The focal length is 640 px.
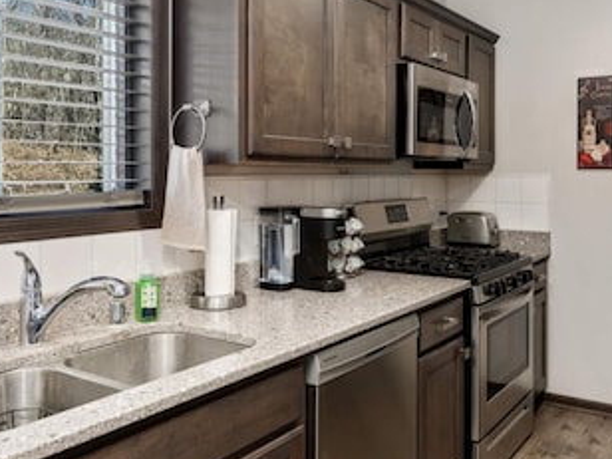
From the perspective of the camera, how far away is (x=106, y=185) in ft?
7.04

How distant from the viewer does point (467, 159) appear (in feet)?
11.3

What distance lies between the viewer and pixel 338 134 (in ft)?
8.18

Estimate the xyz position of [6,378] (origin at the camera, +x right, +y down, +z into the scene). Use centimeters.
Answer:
(-73, 36, 166)

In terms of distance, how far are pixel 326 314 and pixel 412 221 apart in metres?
1.60

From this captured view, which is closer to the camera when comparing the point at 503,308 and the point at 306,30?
the point at 306,30

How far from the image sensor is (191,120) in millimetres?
2191

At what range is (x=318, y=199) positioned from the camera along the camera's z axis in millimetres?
3065

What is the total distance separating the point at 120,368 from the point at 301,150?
0.94 meters

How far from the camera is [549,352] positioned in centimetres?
383

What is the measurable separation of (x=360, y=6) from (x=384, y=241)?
4.26 feet

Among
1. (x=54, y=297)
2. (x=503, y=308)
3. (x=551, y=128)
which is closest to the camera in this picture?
(x=54, y=297)

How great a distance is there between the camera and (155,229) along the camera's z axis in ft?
7.33

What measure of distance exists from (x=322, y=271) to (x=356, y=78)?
2.64 feet

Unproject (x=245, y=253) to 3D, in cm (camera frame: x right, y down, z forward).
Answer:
(-24, 9, 261)

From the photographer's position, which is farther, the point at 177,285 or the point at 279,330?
the point at 177,285

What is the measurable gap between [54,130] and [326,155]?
3.15 feet

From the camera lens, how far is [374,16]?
2.68 metres

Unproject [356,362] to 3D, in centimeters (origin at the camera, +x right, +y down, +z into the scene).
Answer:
(16, 41, 201)

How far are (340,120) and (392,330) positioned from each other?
85 centimetres

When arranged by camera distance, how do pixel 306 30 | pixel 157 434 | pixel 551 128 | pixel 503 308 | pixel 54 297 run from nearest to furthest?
pixel 157 434
pixel 54 297
pixel 306 30
pixel 503 308
pixel 551 128

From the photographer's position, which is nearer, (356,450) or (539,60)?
(356,450)

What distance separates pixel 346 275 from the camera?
278 cm
